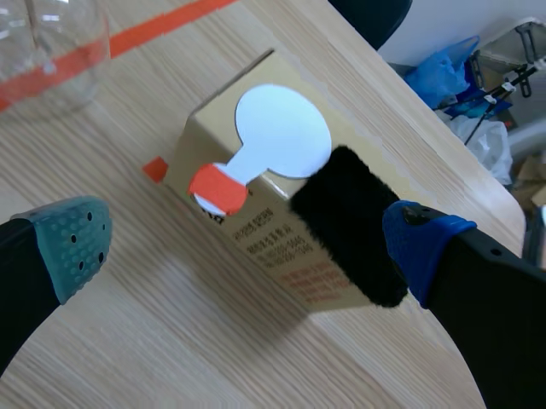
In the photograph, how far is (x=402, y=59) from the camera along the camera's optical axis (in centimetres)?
174.3

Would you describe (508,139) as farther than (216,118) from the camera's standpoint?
Yes

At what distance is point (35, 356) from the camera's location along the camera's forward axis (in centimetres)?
20.3

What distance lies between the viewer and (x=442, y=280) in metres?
0.088

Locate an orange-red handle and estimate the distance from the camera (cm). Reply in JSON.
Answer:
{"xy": [218, 189], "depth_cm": 18.4}

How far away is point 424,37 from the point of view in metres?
1.601

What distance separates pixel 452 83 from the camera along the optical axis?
1.710 meters

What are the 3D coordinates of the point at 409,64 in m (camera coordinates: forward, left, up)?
(1.800, -0.718, 0.755)

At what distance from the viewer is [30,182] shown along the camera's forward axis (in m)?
0.236

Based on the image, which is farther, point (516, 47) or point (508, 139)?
point (508, 139)

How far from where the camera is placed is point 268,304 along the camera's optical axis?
283mm

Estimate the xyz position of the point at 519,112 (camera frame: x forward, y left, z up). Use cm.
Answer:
(198.3, -145.5, 54.3)

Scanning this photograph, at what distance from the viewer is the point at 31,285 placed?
8.1 centimetres

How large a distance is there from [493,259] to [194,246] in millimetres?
234

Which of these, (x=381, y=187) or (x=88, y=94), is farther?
(x=88, y=94)

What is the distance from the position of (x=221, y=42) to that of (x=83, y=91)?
0.545ft

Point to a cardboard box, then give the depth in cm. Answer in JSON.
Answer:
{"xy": [255, 222], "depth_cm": 23.8}

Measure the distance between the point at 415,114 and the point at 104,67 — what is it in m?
0.407

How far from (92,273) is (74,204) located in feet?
0.076
